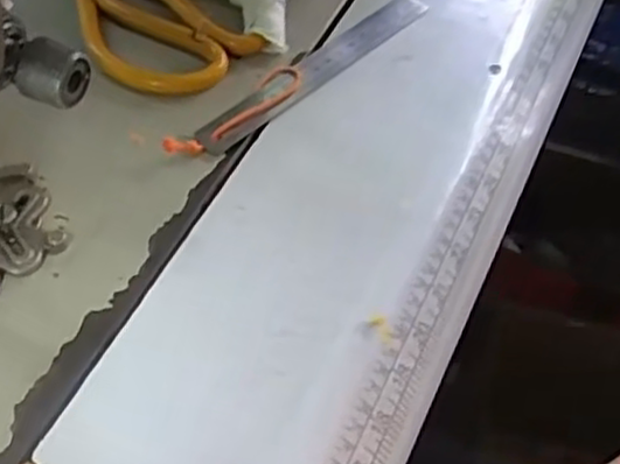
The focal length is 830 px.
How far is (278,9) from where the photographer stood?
0.462 meters

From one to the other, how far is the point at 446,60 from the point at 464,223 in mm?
111

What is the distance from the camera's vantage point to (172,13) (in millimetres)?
459

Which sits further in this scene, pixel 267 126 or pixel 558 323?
pixel 558 323

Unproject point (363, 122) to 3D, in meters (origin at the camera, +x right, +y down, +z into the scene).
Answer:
(0.026, -0.056, 0.442)

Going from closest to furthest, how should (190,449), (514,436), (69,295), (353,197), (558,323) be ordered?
(190,449) → (69,295) → (353,197) → (558,323) → (514,436)

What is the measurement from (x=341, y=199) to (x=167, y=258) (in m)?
0.092

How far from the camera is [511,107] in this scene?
0.464 metres

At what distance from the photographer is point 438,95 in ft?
1.509

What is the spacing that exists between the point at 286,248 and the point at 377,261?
0.042 m

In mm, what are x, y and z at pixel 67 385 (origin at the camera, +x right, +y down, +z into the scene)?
(-97, 61, 318)

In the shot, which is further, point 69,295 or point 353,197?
point 353,197

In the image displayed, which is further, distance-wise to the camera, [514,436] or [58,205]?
[514,436]

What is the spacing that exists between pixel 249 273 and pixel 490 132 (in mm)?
162

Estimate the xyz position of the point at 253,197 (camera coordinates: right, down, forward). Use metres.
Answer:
(-0.027, -0.016, 0.391)

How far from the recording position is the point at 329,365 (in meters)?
0.345

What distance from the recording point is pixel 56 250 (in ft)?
1.168

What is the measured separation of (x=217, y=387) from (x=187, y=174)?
11.8 centimetres

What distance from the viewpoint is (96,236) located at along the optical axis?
369 millimetres

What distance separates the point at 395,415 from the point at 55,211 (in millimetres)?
176

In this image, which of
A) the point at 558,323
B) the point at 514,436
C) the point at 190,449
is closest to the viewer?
the point at 190,449

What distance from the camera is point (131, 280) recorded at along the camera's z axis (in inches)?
14.02

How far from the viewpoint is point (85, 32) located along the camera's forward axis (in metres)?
0.451
